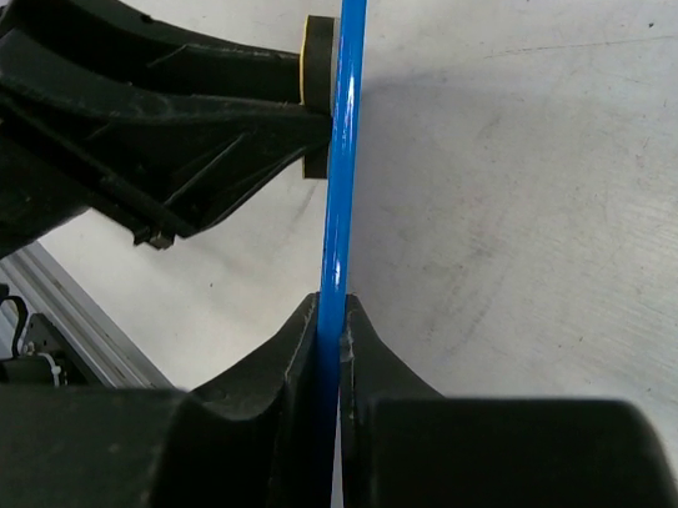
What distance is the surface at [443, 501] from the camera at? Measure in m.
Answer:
0.032 meters
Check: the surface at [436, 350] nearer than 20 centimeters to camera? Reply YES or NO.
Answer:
NO
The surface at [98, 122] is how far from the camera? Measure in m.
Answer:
0.183 meters
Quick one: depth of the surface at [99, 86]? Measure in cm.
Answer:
17.9 centimeters
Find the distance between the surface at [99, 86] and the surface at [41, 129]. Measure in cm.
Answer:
2.5 centimeters
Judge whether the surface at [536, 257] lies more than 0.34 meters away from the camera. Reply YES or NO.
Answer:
NO
